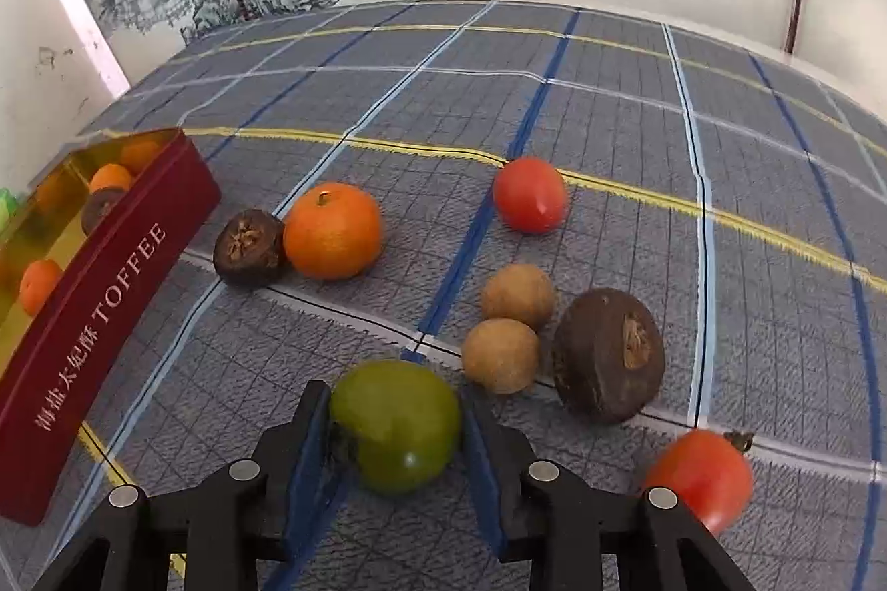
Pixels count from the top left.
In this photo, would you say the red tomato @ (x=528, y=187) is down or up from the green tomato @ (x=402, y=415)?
up
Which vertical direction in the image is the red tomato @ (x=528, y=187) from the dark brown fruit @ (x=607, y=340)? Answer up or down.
up
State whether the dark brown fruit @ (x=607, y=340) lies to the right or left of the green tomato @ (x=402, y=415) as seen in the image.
right
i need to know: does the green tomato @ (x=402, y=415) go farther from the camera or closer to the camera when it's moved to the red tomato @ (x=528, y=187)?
farther
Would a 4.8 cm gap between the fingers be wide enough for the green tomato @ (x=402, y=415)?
yes
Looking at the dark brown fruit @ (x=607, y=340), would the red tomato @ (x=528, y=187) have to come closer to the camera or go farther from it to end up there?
closer
